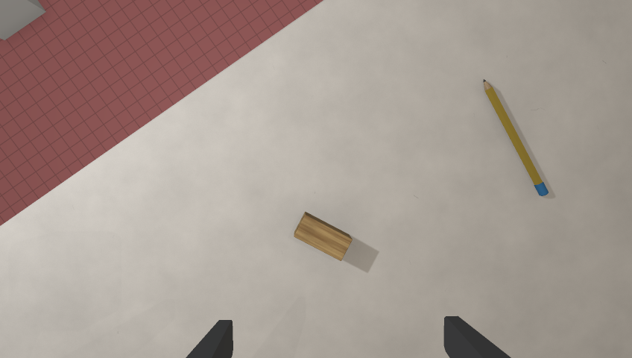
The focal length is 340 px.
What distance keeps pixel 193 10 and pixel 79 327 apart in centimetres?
114.9

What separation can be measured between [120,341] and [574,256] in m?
0.526

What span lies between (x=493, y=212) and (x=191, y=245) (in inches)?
13.59

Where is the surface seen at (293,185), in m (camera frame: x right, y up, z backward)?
(-0.025, -0.007, -0.385)

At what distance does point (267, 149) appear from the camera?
0.383 metres

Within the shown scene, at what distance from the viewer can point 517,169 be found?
1.296 feet

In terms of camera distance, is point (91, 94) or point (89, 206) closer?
point (89, 206)

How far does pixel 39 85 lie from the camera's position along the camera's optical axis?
1.208 metres

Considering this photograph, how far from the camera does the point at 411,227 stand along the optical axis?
0.392m

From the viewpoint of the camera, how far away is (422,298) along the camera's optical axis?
395 millimetres

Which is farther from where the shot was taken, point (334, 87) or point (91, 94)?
point (91, 94)

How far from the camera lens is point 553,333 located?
40.2cm

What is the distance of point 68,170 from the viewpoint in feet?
4.003

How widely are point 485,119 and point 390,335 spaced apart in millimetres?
269

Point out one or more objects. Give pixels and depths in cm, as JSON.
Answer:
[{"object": "block", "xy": [323, 236], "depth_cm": 35.8}, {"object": "pencil", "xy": [515, 139], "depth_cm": 38.5}]

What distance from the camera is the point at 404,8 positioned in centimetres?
38.4

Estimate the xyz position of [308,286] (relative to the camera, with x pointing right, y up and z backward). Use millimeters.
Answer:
(-8, -121, -389)
